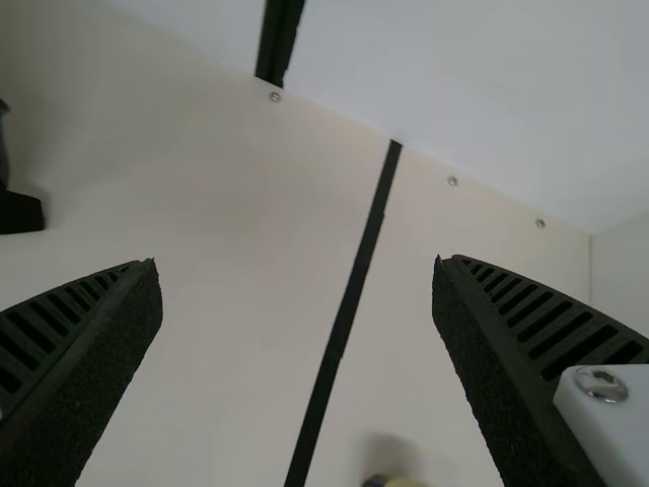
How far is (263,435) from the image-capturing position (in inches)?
13.86

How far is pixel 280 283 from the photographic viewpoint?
1.344ft

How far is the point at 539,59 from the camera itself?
38.0 centimetres

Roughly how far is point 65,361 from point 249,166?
396mm

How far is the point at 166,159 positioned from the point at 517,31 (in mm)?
369

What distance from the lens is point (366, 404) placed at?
0.388 meters

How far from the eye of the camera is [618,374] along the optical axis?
0.062 meters

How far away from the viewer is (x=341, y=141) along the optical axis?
503mm

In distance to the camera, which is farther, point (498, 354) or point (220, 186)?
point (220, 186)

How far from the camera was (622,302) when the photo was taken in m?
0.480

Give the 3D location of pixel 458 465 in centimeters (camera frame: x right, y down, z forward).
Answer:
(13.3, 22.1, 39.2)

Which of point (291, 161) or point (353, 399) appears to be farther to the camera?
point (291, 161)

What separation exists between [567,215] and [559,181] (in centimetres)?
7.4

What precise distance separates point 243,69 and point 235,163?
0.466ft

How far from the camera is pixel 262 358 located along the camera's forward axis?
37.7cm

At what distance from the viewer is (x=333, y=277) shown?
0.429 m

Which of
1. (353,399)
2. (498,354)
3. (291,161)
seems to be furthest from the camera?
(291,161)

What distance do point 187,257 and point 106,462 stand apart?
0.183 m

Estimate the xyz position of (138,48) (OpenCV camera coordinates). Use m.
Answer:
(-0.223, -0.232, 0.471)

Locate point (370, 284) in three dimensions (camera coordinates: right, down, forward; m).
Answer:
(0.050, 0.046, 0.439)

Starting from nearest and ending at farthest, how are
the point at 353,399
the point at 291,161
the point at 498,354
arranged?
the point at 498,354 → the point at 353,399 → the point at 291,161

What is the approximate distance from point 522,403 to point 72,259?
0.398 metres
